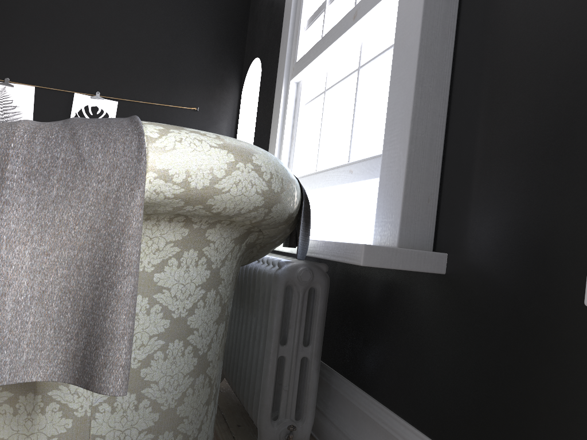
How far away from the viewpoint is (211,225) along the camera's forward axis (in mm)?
1302

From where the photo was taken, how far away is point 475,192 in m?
1.52

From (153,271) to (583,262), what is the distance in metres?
0.99

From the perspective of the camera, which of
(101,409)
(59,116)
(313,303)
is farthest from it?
(59,116)

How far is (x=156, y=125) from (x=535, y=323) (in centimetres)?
101

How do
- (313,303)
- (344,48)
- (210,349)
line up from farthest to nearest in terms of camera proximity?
(344,48) > (313,303) > (210,349)

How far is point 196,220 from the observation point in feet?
4.11

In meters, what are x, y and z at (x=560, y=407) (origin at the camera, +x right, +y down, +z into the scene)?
(0.60, 0.40, 1.15)

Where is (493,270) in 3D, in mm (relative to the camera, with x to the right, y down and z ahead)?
(555, 112, 1408)

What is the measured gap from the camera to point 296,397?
6.86 feet

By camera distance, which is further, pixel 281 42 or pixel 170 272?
pixel 281 42

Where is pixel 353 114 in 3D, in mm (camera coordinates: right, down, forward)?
(279, -537, 2365)

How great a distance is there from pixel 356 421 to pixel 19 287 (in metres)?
1.49

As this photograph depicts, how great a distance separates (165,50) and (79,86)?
36.4 inches

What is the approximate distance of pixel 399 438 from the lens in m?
1.72

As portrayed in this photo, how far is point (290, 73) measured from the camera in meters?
3.22

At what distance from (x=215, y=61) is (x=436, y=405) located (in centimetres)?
460

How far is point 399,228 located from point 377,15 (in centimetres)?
106

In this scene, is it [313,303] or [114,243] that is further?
[313,303]

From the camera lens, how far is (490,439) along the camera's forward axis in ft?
4.42

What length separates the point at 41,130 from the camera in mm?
969

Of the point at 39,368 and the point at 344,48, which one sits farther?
the point at 344,48

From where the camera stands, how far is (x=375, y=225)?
5.95ft
